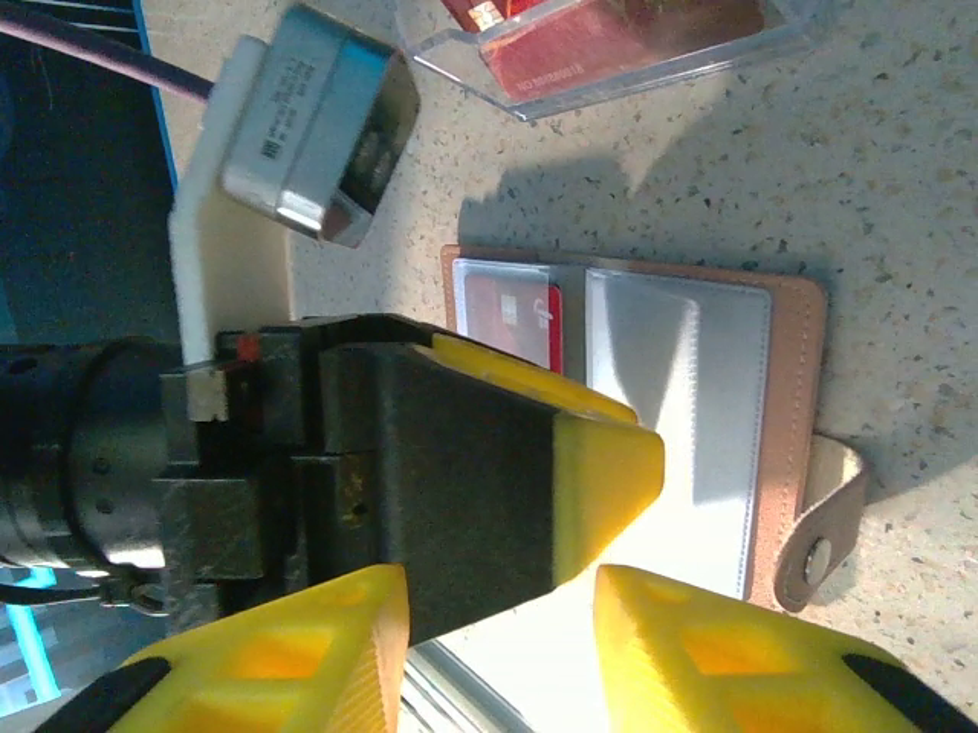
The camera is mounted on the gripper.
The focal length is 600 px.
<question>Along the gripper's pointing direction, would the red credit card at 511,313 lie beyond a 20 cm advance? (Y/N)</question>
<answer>N</answer>
